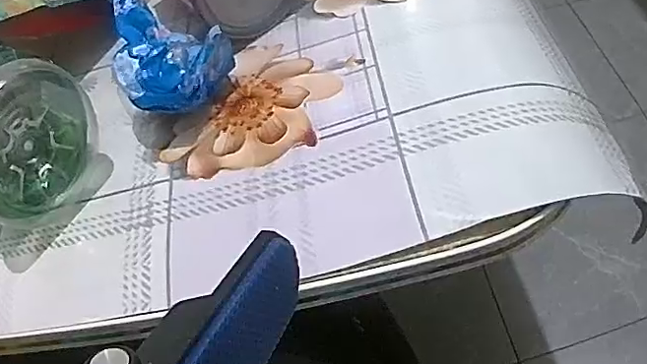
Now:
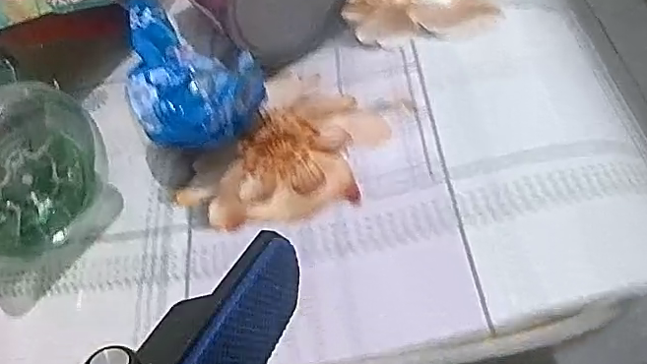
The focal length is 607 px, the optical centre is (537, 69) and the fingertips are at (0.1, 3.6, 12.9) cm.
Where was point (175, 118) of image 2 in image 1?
[154, 83]
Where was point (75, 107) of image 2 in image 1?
[68, 83]
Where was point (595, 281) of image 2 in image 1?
[522, 197]
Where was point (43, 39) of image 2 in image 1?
[37, 33]
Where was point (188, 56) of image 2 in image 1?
[165, 34]
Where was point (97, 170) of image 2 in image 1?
[89, 140]
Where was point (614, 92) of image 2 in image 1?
[547, 41]
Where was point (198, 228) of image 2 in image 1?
[178, 179]
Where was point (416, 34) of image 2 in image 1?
[366, 3]
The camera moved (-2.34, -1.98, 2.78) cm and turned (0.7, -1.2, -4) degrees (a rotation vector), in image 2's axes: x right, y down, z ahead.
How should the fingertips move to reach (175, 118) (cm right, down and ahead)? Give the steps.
Match in image 1: (154, 83)
Lens distortion: too large to triangulate
Depth by eye ≈ 19.2 cm
Right of the camera ≈ -13.2 cm
Down from the camera ≈ 1.8 cm
Offset = (right, down, depth) − fingertips = (-13.2, 1.8, 19.2) − (0.1, 3.6, 12.9) = (-13.3, -1.8, 6.3) cm
Between the fingers? no
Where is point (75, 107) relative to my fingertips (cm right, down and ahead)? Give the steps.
Match in image 1: (68, 83)
Lens distortion: too large to triangulate
Depth by eye ≈ 16.9 cm
Right of the camera ≈ -16.4 cm
Down from the camera ≈ 1.3 cm
Offset = (right, down, depth) − fingertips = (-16.4, 1.3, 16.9) − (0.1, 3.6, 12.9) = (-16.5, -2.3, 4.0) cm
Between the fingers? no
